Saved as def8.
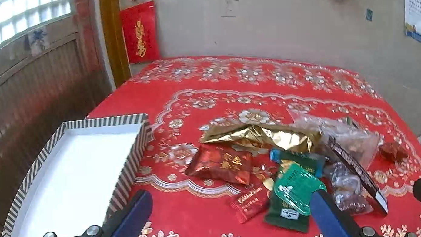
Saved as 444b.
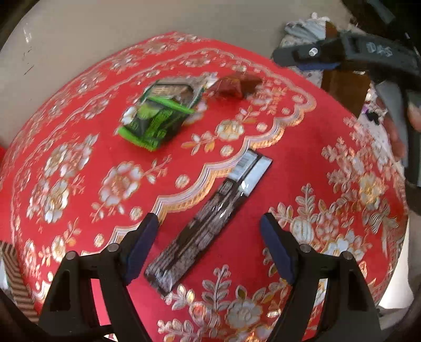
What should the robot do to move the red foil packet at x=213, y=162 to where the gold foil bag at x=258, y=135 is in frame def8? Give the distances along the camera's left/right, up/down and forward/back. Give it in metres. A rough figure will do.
Right: 0.06 m, then up: 0.03 m, then forward: 0.02 m
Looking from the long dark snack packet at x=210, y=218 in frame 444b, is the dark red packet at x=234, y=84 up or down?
Up
